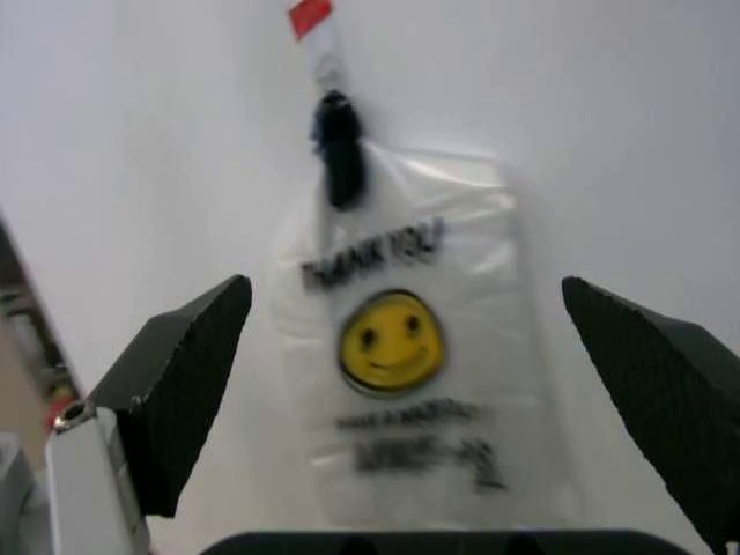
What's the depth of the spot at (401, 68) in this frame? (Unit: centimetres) The depth is 36 cm.
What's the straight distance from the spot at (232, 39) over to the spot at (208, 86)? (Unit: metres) Straight line: 0.06 m.
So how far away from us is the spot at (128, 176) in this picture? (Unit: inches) About 23 in.
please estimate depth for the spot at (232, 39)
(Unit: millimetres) About 432 mm.
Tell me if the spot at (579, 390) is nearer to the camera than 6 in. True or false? False
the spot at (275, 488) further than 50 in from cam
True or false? False
